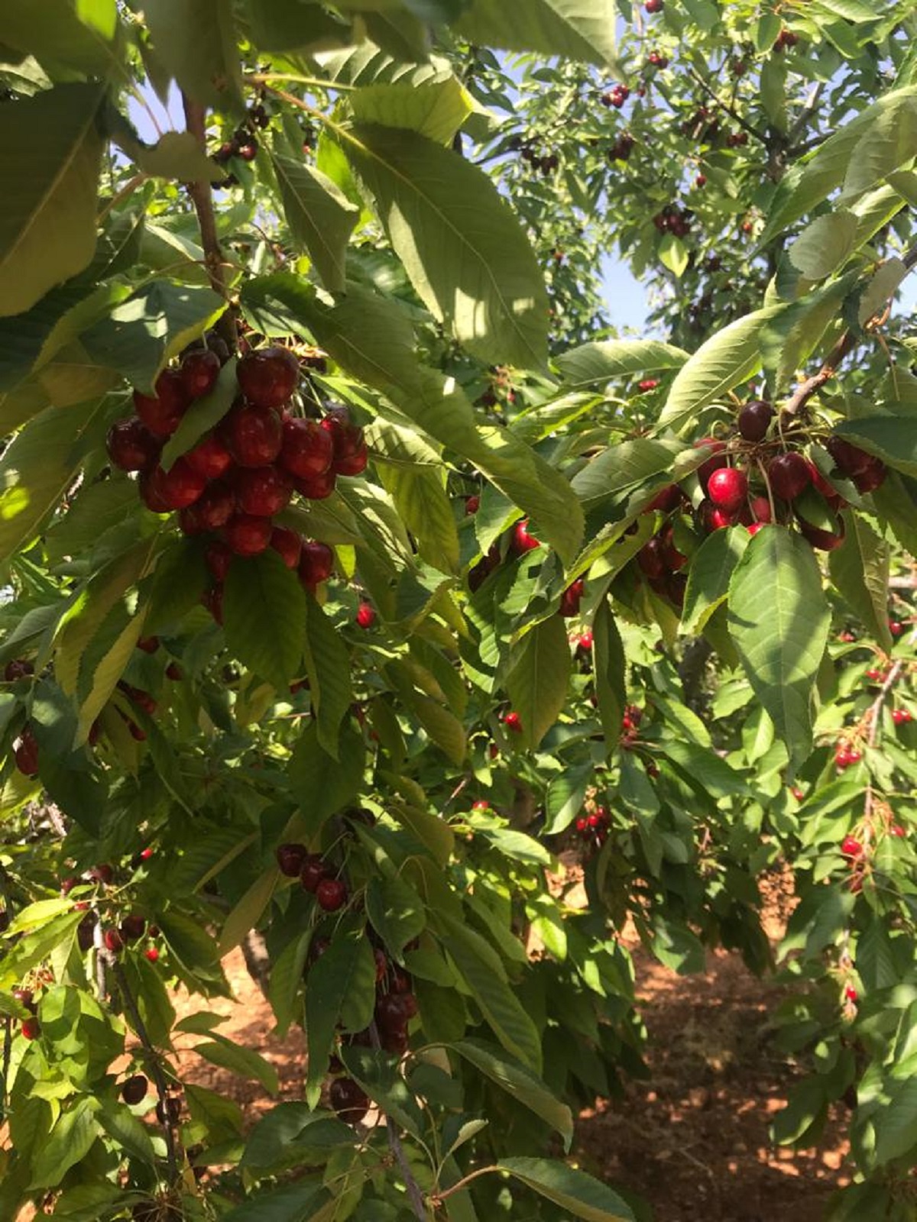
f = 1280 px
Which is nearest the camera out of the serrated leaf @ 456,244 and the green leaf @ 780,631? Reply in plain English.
It's the serrated leaf.
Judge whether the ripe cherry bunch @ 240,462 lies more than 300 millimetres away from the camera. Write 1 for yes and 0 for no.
1
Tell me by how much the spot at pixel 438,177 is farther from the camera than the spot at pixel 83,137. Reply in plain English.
Around 74 millimetres deeper.
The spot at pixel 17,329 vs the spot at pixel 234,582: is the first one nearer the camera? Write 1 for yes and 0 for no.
1
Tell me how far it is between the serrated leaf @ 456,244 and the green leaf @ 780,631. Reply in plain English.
Looks like 232 millimetres.
